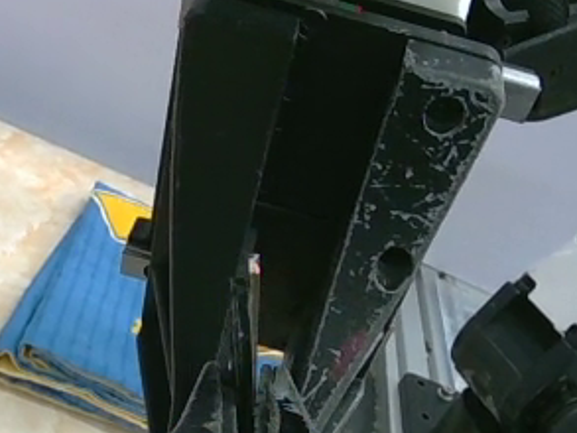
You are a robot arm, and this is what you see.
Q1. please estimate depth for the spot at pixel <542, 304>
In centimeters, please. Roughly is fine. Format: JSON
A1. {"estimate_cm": 45}

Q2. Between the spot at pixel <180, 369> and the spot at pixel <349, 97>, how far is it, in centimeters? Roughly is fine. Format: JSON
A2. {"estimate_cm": 7}

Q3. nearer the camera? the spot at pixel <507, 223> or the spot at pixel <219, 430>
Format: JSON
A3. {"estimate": "spot at pixel <219, 430>"}

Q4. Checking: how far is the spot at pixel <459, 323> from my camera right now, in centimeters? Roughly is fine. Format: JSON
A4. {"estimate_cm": 74}

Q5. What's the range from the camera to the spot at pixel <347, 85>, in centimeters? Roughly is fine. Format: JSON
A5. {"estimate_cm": 16}

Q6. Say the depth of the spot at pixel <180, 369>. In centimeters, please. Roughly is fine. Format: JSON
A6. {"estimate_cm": 16}

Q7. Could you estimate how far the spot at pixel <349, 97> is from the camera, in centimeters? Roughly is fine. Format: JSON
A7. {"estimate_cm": 16}

